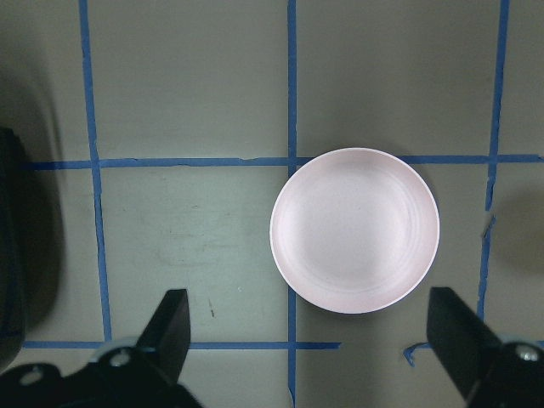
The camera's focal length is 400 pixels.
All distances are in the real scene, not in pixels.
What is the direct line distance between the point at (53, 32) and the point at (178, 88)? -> roughly 15.4cm
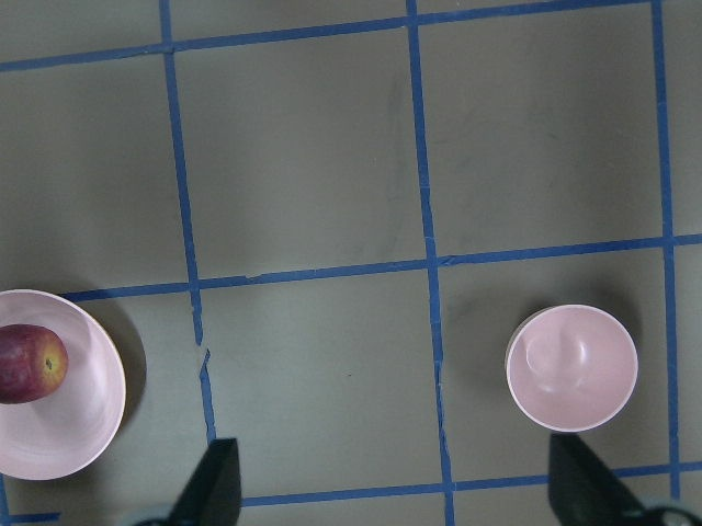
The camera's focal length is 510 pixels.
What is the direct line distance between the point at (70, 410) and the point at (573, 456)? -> roughly 53.7cm
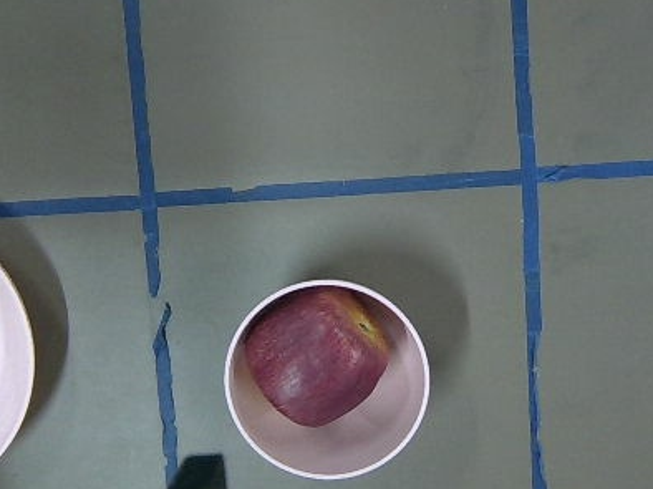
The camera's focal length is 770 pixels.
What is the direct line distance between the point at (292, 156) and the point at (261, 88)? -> roughly 4.7cm
